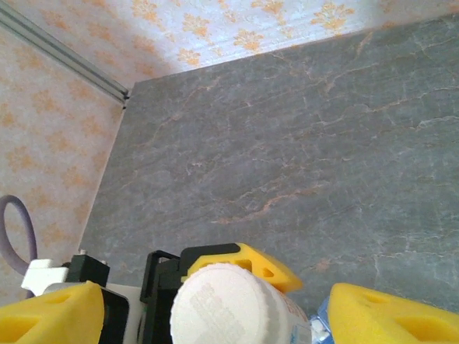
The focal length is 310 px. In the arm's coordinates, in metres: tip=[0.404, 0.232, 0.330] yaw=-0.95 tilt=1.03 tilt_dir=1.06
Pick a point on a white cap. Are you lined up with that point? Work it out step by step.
White cap: pixel (222, 324)
Spot straight below the gripper: (243, 301)
Offset right in the image ≈ -0.007 m
Offset up in the image ≈ -0.007 m
Image right, in the arm's axes = (cos(yaw), sin(yaw)) = (cos(-0.95), sin(-0.95)) = (0.582, -0.813)
Image up, in the arm's axes = (-sin(yaw), cos(yaw)) = (0.813, 0.582)
Move = offset right × image right + offset up × image up = -0.007 × (0.582, -0.813) + (-0.007) × (0.813, 0.582) = (-0.010, 0.002) m
Goal = tip + move = (0.404, 0.232) + (-0.010, 0.002) = (0.394, 0.234) m
Length of the move = √((-0.010)² + 0.002²) = 0.010 m
Lined up (within 0.02 m)? 0.010 < 0.02, so yes
